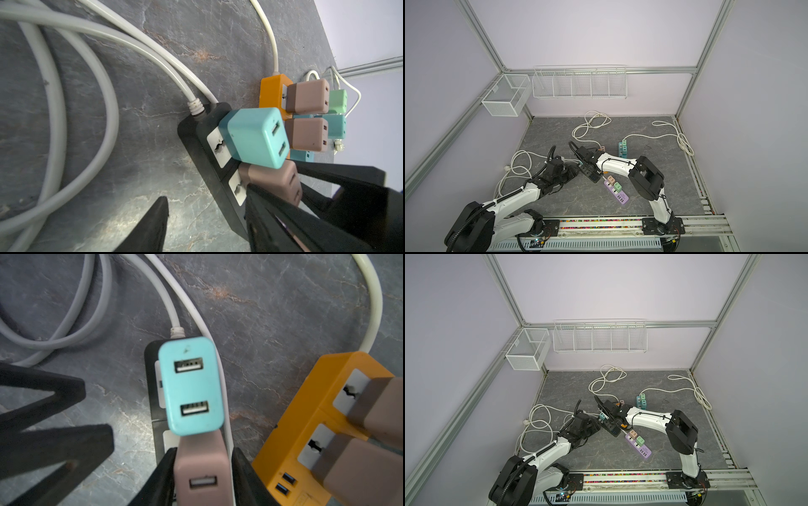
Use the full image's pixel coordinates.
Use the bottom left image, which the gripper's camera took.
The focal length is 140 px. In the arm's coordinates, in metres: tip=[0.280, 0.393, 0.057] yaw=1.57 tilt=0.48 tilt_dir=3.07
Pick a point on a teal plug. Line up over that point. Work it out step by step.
Teal plug: pixel (191, 387)
Going straight down, the gripper lands at: (201, 456)
Offset right in the image ~ -0.005 m
Offset up in the image ~ 0.045 m
Image right, in the arm's axes = (cos(yaw), sin(yaw)) = (cos(1.57), sin(1.57)) = (0.001, 1.000)
Image up, in the arm's axes = (-sin(yaw), cos(yaw)) = (-1.000, 0.001)
Move = offset right * image right + offset up * image up = -0.005 * (0.001, 1.000) + 0.045 * (-1.000, 0.001) = (-0.045, -0.005) m
Target = tip + move = (0.280, 0.393) + (-0.045, -0.005) = (0.235, 0.388) m
Distance to move = sqrt((-0.045)**2 + (-0.005)**2) = 0.045 m
Lined up to begin with (within 0.02 m)? 0.045 >= 0.02, so no
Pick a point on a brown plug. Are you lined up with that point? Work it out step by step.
Brown plug: pixel (201, 472)
Going straight down, the gripper lands at: (201, 456)
Offset right in the image ~ -0.001 m
Offset up in the image ~ 0.010 m, ignoring height (the point only appears below the landing spot because of the viewpoint)
Image right, in the arm's axes = (cos(yaw), sin(yaw)) = (cos(1.57), sin(1.57)) = (0.001, 1.000)
Image up, in the arm's axes = (-sin(yaw), cos(yaw)) = (-1.000, 0.001)
Move = offset right * image right + offset up * image up = -0.001 * (0.001, 1.000) + 0.010 * (-1.000, 0.001) = (-0.010, -0.001) m
Target = tip + move = (0.280, 0.393) + (-0.010, -0.001) = (0.270, 0.392) m
Distance to move = sqrt((-0.010)**2 + (-0.001)**2) = 0.010 m
Lined up (within 0.02 m)? 0.010 < 0.02, so yes
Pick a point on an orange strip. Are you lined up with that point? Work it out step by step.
Orange strip: pixel (300, 411)
Going straight down, the gripper lands at: (201, 456)
Offset right in the image ~ 0.089 m
Offset up in the image ~ 0.020 m
Image right, in the arm's axes = (cos(yaw), sin(yaw)) = (cos(1.57), sin(1.57)) = (0.001, 1.000)
Image up, in the arm's axes = (-sin(yaw), cos(yaw)) = (-1.000, 0.001)
Move = offset right * image right + offset up * image up = 0.089 * (0.001, 1.000) + 0.020 * (-1.000, 0.001) = (-0.020, 0.089) m
Target = tip + move = (0.280, 0.393) + (-0.020, 0.089) = (0.260, 0.482) m
Distance to move = sqrt((-0.020)**2 + 0.089**2) = 0.091 m
Lined up (within 0.02 m)? 0.091 >= 0.02, so no
